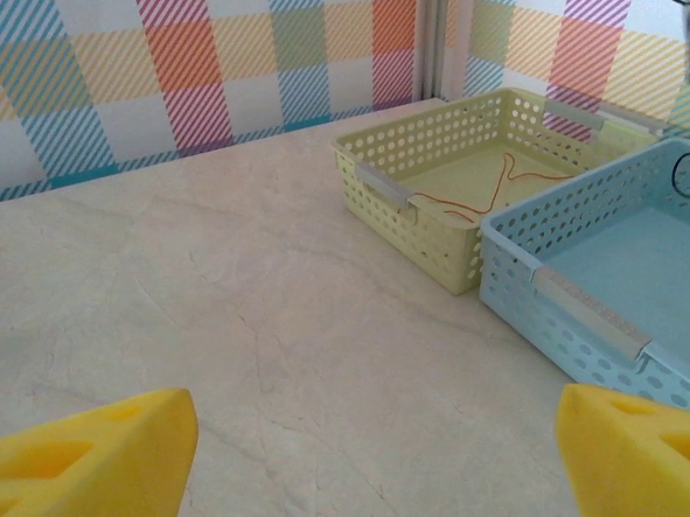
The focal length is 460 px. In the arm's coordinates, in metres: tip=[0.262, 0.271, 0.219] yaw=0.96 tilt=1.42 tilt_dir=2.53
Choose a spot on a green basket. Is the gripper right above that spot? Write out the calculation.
Green basket: pixel (409, 208)
Spot straight below the gripper: below the image
Offset right in the image ≈ 0.035 m
Offset up in the image ≈ 0.285 m
Image right, in the arm's axes = (cos(yaw), sin(yaw)) = (cos(0.96), sin(0.96)) = (0.574, 0.819)
Image up, in the arm's axes = (-sin(yaw), cos(yaw)) = (-0.819, 0.574)
Move = offset right * image right + offset up * image up = 0.035 * (0.574, 0.819) + 0.285 * (-0.819, 0.574) = (-0.213, 0.192) m
Goal = tip + move = (0.262, 0.271) + (-0.213, 0.192) = (0.049, 0.463) m
Distance to move = sqrt((-0.213)^2 + 0.192^2) = 0.287 m
Lined up (within 0.02 m)? 0.287 >= 0.02, so no
